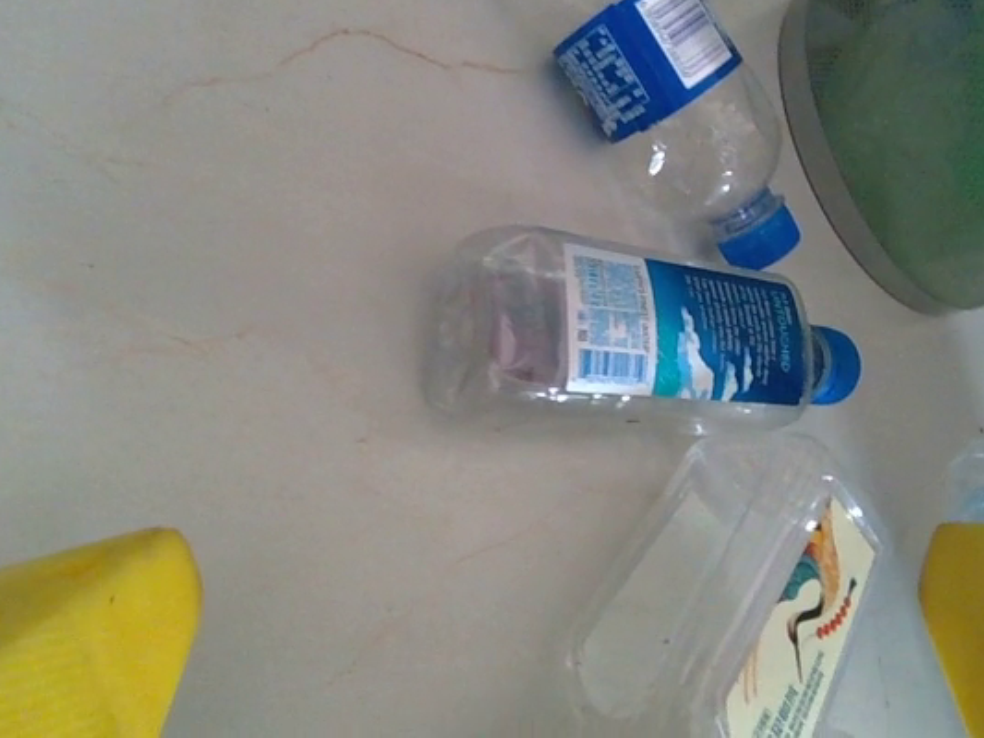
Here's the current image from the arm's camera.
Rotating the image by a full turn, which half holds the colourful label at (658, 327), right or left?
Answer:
right
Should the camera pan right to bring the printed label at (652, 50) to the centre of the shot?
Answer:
yes
